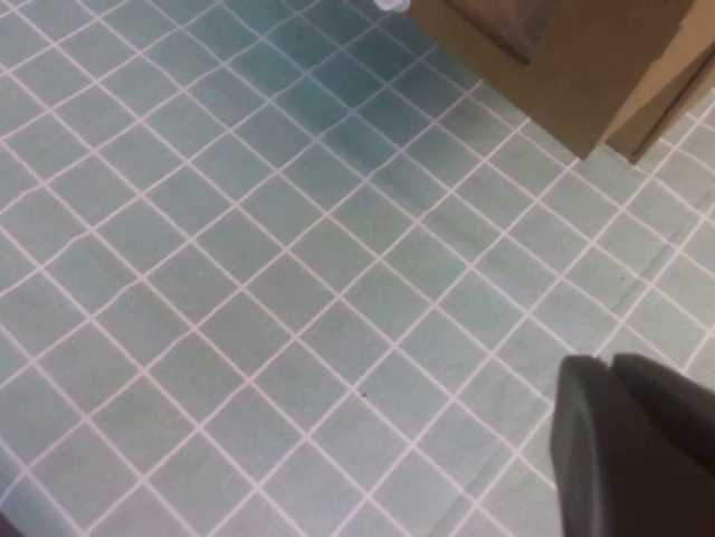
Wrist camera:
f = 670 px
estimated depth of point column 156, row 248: 43.6 cm
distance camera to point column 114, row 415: 38.6 cm
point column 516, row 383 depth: 41.9 cm
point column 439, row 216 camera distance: 47.0 cm
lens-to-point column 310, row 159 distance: 48.1 cm
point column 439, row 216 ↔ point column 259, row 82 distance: 17.1 cm
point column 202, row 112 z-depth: 49.1 cm
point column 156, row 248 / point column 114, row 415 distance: 11.0 cm
